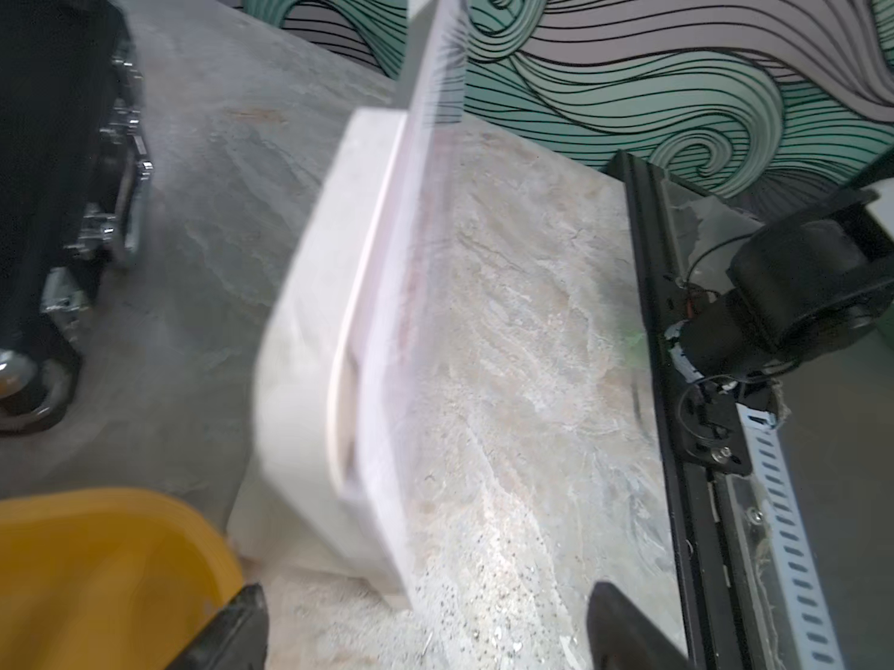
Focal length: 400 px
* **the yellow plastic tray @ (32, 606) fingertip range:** 20 centimeters
